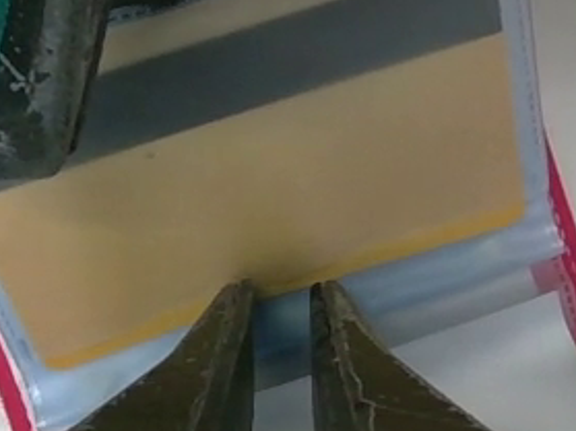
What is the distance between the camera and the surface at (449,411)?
9.2 centimeters from the camera.
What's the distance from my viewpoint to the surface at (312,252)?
That's 14.8 centimeters.
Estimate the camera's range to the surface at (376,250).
15.0 centimeters.
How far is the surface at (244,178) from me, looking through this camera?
Maybe 14.1 centimeters.
